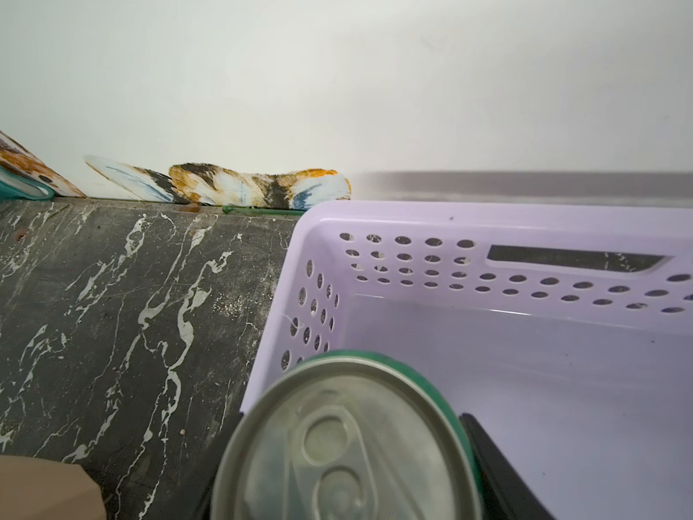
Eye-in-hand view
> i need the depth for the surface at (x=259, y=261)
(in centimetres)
~25.9 cm.
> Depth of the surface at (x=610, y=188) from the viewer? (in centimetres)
~18.3 cm.
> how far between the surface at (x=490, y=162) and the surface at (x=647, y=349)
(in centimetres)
~13.4 cm.
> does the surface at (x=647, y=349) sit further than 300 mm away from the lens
No.
